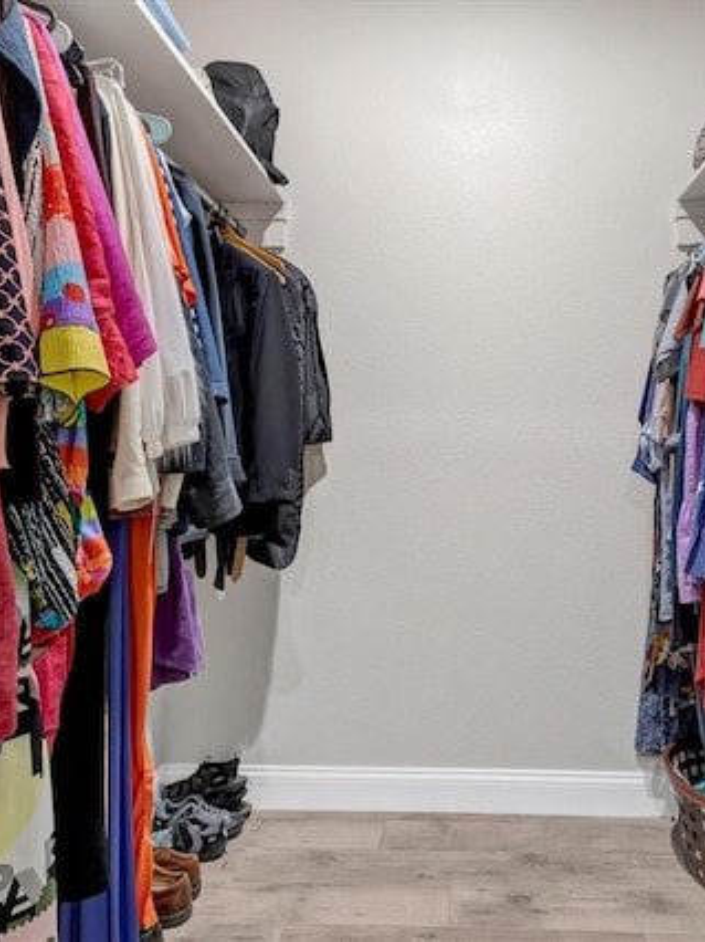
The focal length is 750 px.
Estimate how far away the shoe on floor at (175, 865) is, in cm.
159.7
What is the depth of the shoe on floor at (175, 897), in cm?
150.2
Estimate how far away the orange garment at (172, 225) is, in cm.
122.3
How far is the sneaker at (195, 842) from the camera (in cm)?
175.4
